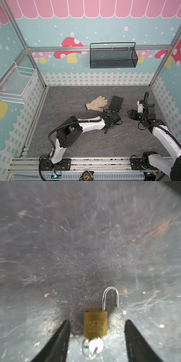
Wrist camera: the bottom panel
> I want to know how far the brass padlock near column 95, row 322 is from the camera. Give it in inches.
Somewhere near 4.0 in.
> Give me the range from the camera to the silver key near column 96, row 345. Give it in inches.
I'd estimate 4.3 in.
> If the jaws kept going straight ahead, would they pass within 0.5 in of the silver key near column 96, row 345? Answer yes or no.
no
